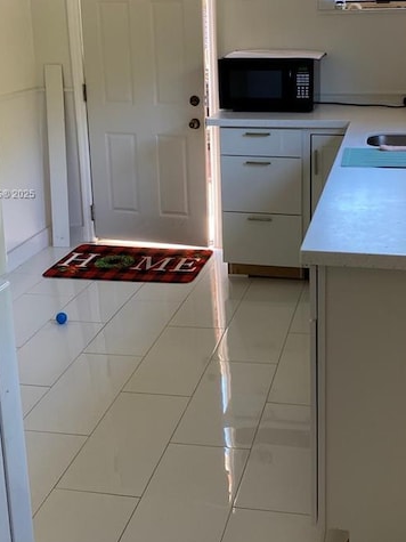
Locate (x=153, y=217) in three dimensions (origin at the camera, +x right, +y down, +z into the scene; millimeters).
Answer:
(-311, -341, 4583)

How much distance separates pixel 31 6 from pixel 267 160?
1840mm

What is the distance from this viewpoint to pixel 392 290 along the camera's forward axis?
1.75 meters

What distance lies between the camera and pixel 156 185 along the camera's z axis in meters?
4.51

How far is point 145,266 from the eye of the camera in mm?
4286

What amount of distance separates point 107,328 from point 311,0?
6.94 feet

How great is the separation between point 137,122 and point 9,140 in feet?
2.49

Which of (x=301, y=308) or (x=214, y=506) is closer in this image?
(x=214, y=506)

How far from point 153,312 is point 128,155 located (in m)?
1.27

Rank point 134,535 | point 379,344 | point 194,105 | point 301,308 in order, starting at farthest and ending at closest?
point 194,105 > point 301,308 > point 134,535 > point 379,344

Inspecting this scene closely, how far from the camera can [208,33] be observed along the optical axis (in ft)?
13.6

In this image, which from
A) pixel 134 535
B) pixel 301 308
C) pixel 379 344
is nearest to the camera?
pixel 379 344

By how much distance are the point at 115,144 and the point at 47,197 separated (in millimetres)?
564

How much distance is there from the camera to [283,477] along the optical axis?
2.36 metres

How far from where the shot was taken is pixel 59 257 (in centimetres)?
451

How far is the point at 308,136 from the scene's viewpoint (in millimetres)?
3589

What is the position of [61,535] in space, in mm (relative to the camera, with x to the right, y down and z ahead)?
(-398, 743, 2176)

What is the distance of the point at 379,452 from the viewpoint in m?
1.88

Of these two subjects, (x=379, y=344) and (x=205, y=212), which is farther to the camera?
(x=205, y=212)

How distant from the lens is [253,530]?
2.14m

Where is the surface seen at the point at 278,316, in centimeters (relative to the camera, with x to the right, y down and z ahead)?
(37, 22, 353)

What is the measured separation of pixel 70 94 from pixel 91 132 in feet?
0.89

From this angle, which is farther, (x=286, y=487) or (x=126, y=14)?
(x=126, y=14)
